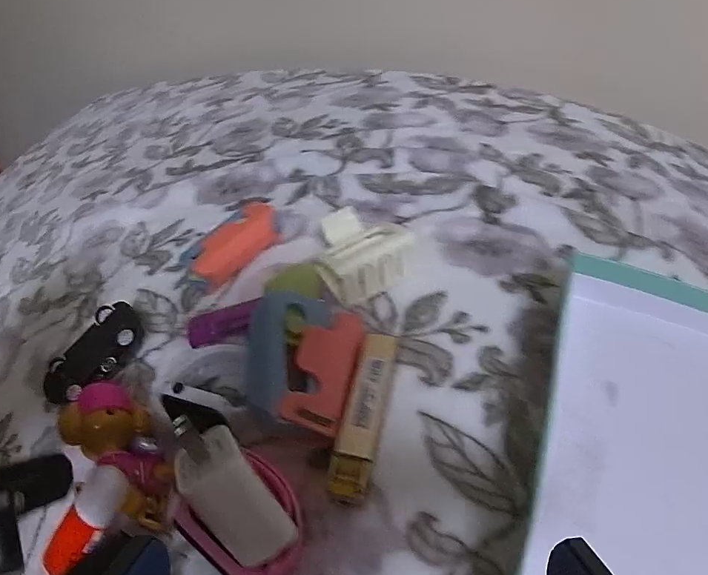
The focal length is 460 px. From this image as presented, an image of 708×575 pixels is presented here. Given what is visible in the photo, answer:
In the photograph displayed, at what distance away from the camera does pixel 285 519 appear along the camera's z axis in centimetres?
15.2

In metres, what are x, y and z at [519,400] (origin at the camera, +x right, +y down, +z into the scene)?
(0.081, 0.052, 0.206)

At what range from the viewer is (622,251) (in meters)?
0.270

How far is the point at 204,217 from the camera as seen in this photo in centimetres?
35.1

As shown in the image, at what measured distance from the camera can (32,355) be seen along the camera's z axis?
27.6cm

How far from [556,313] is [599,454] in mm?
87

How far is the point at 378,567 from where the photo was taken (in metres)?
0.159

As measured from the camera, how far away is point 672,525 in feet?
0.484

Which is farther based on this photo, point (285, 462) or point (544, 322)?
point (544, 322)

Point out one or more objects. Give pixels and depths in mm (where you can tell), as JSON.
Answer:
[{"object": "gold harmonica-like bar", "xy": [362, 417], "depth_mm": 189}, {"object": "teal-rimmed tray", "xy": [569, 358]}]

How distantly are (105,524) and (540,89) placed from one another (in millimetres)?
558

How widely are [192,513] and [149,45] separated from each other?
798mm

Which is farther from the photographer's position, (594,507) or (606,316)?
(606,316)

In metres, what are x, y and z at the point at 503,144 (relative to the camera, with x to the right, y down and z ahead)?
(0.128, -0.132, 0.377)

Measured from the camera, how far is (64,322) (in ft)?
0.961

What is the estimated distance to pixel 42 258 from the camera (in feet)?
1.196

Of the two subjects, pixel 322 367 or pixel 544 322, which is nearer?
pixel 322 367

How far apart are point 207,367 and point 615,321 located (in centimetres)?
23.1
